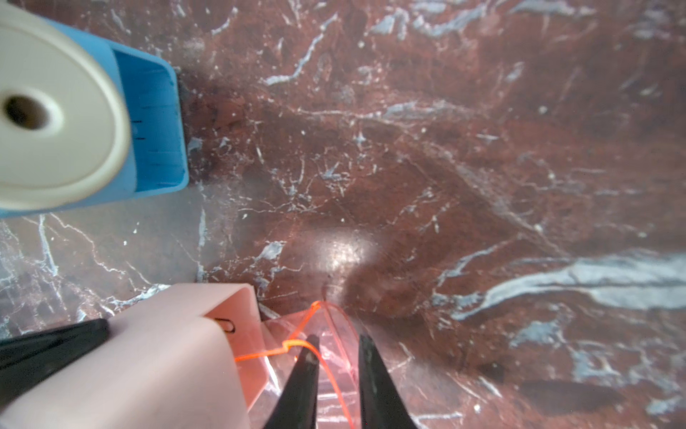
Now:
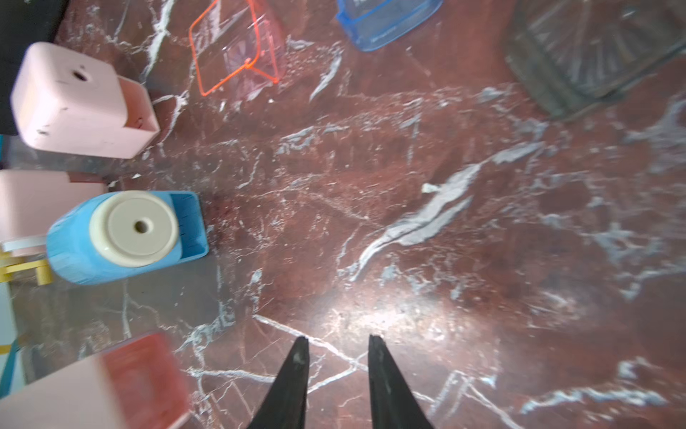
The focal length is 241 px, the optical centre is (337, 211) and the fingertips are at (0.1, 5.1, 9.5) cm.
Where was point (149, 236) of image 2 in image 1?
[53, 140]
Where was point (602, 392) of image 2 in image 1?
out of view
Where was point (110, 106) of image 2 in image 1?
out of view
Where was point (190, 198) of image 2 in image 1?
[160, 73]
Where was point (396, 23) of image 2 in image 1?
out of view
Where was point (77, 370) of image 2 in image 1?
out of view
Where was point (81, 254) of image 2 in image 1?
out of view
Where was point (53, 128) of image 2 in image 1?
out of view
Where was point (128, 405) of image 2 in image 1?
out of view
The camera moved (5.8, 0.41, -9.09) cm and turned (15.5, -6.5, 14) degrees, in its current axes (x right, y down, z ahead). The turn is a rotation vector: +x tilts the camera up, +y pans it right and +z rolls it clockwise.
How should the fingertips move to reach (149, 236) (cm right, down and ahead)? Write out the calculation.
In image 1: (53, 140)
Lens distortion: small
Corrected for the turn = (53, 140) rotated by (-15.5, 6.5, -14) degrees = (111, 269)
Parallax in x = 111 - 149 = -38 px
Pixels from centre = 111 - 337 = -226 px
Depth = (focal length * move right - pixels from centre * move ahead) / parallax = (241 * 5.8 - (-226) * (-9.09)) / (-38) = (1397.8 - 2054.34) / (-38) = -656.54 / (-38) = 17.3 cm
Right of the camera = (x - centre x) * depth / focal length = (149 - 337) * 17.3 / 241 = -13.5 cm
Down from the camera = (y - centre y) * depth / focal length = (236 - 211) * 17.3 / 241 = 1.8 cm
Offset = (right, down, depth) - fingertips = (-13.5, 1.8, 17.3) - (0.1, 5.1, 9.5) = (-13.6, -3.3, 7.8) cm
Between the fingers? no
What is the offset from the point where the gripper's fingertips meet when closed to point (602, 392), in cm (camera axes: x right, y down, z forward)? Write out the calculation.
In image 1: out of view, so can't triangulate
Depth: about 11.8 cm
Right of the camera: about 13.0 cm
Down from the camera: about 8.3 cm
Offset = (right, down, depth) - fingertips = (13.0, 8.3, 11.8) - (0.1, 5.1, 9.5) = (12.9, 3.2, 2.3) cm
Between the fingers? no
